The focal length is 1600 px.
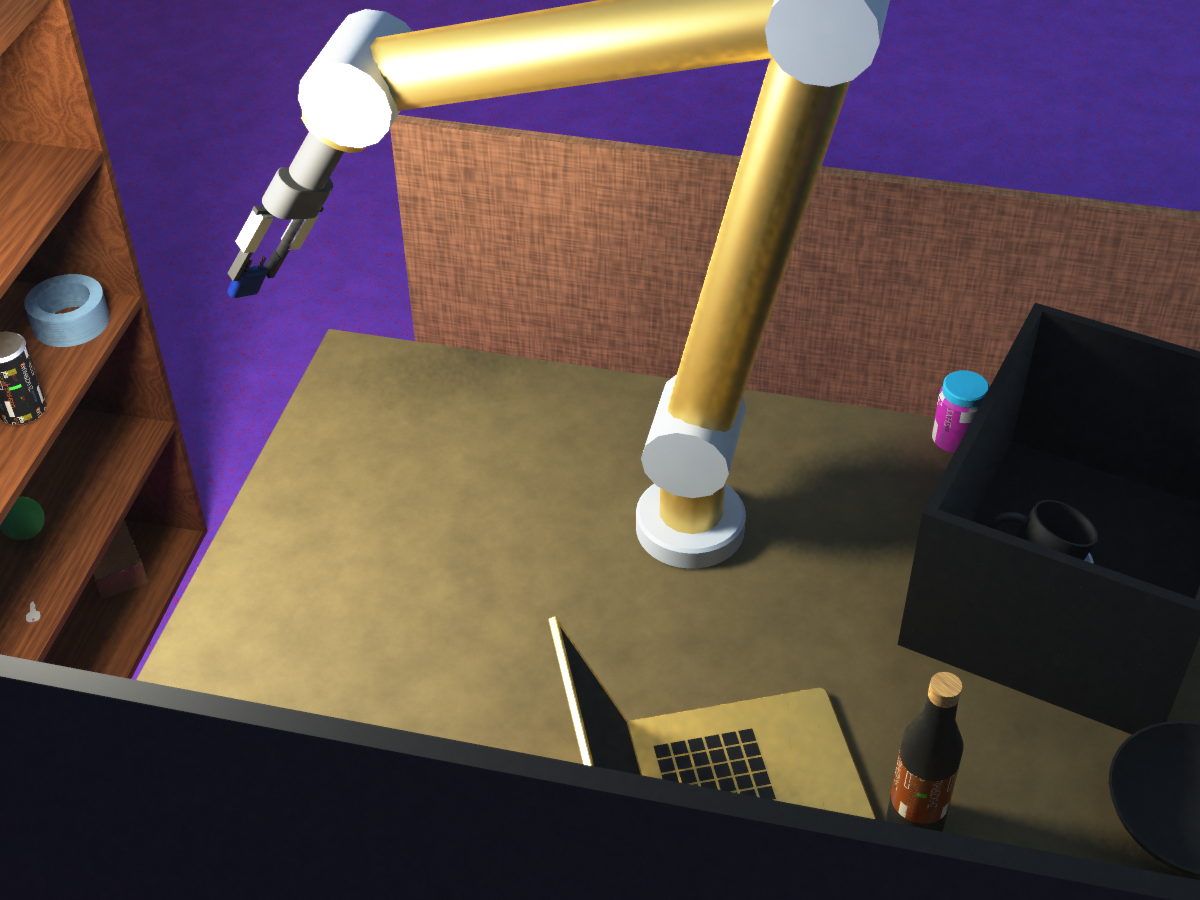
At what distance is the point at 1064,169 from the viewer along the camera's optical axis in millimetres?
3620

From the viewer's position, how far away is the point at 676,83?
12.789 ft

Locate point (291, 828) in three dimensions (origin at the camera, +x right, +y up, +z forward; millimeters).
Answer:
(-255, -313, 1327)

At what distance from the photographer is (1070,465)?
205.9cm

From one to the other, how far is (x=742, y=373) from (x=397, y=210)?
6.306 ft

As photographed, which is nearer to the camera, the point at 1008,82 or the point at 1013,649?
the point at 1013,649

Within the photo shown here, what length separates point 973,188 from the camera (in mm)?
2290

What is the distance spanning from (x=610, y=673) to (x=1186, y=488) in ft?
2.527

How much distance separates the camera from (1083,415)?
79.15 inches

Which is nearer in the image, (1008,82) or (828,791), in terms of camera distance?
(828,791)

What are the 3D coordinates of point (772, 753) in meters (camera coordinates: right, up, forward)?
(0.186, -0.328, 1.733)

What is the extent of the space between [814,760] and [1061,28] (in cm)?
288.9

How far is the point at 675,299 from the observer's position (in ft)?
8.336

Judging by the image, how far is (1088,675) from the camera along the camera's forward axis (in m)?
1.736

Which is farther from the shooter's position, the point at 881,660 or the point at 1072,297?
the point at 1072,297

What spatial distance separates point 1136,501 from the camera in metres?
2.012

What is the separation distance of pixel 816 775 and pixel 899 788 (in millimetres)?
114
